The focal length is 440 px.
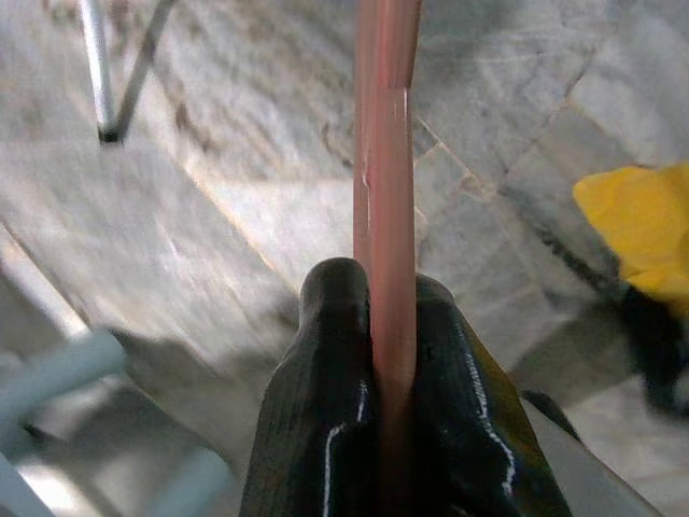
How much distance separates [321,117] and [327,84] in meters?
0.05

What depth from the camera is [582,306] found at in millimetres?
618

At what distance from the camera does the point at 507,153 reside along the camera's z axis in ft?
2.02

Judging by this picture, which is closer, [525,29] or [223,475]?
[525,29]

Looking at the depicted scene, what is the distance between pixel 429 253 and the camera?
0.64 m

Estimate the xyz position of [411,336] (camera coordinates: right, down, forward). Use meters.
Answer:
(0.009, 0.011, 0.062)

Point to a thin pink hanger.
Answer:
(384, 141)

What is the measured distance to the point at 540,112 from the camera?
60.8 centimetres

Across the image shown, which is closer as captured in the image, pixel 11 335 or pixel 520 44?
pixel 520 44

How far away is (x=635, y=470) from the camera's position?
0.62m

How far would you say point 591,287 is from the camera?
2.017ft

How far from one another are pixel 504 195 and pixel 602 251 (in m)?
0.16

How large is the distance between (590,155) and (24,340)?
97.7cm

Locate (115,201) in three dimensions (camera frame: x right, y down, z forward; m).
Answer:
(-0.378, -0.094, 0.706)

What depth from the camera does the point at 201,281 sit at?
2.272 ft

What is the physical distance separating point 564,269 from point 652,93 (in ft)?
0.88

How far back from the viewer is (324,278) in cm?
8.0
